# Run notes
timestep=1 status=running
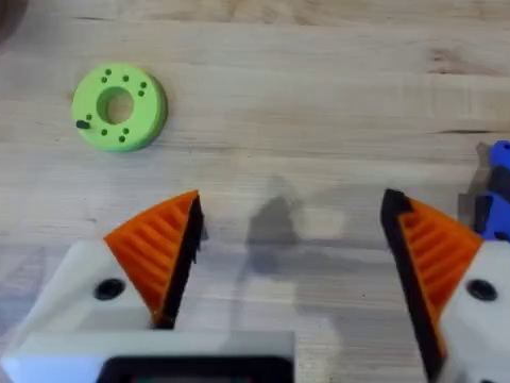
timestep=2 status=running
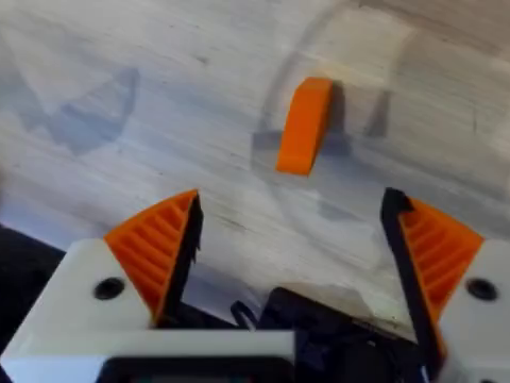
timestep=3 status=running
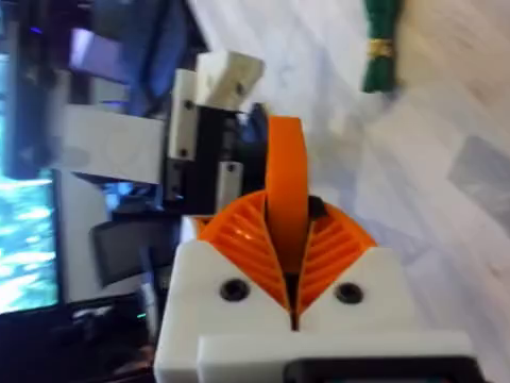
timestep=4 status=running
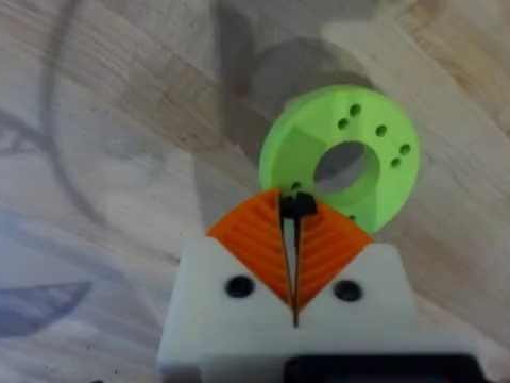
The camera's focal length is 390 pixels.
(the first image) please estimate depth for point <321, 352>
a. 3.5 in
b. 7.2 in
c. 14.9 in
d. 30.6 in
c
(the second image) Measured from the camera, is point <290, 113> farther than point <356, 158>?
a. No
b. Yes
a
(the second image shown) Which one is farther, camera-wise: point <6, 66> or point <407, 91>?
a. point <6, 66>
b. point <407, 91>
a
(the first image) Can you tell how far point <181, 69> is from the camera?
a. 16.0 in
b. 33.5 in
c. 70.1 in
a
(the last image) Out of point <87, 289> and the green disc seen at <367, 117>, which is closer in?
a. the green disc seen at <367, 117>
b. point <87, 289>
a
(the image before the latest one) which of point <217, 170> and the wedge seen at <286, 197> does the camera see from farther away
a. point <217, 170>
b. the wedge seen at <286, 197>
a
